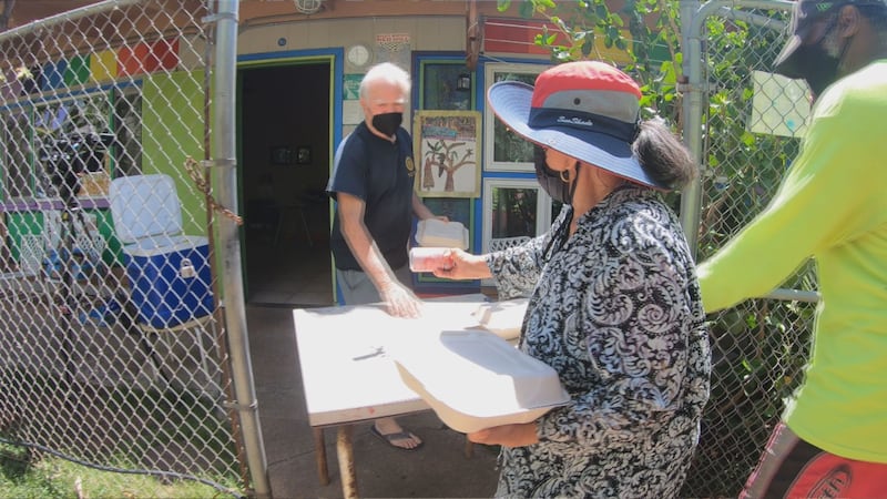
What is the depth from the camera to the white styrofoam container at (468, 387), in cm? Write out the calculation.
Opposite edges: (402, 379), (559, 379)
Real span parallel to the image plane ≈ 32.7 cm
Span in pixels = 559 - 402 = 157 px
Focal length ≈ 570 px
Distance from the camera = focal length · real span / span in pixels = 570 · 32.7 / 157 = 118.7 cm
